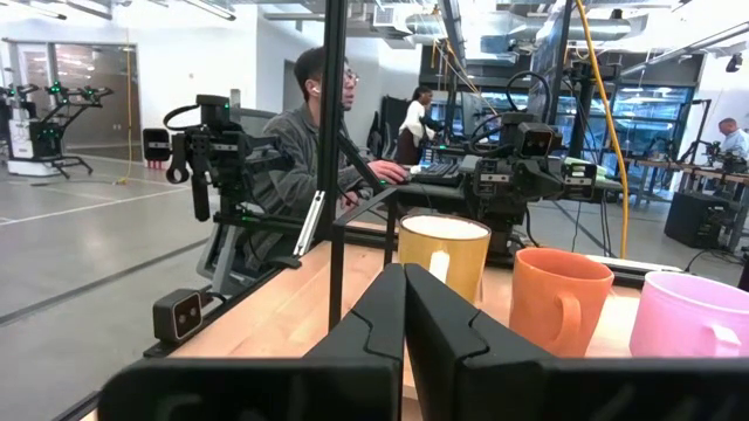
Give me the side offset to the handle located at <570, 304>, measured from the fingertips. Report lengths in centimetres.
15.7 centimetres right.
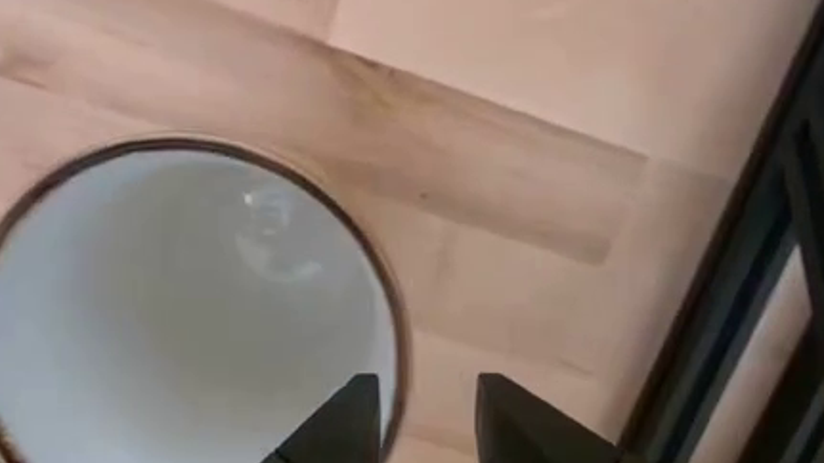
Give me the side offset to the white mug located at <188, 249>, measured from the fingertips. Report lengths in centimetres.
7.7 centimetres left.
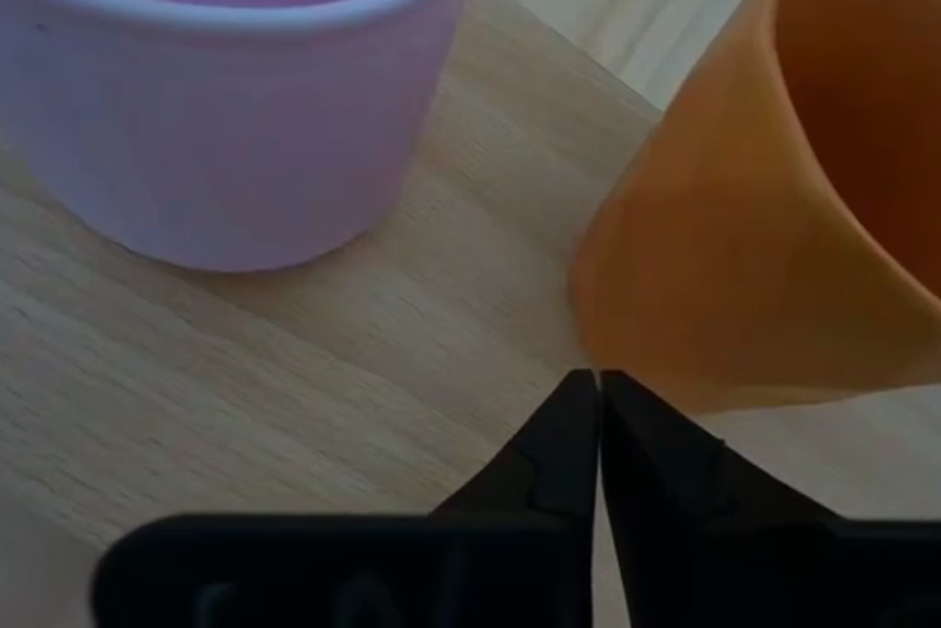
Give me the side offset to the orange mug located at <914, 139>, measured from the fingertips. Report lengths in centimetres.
7.6 centimetres right.
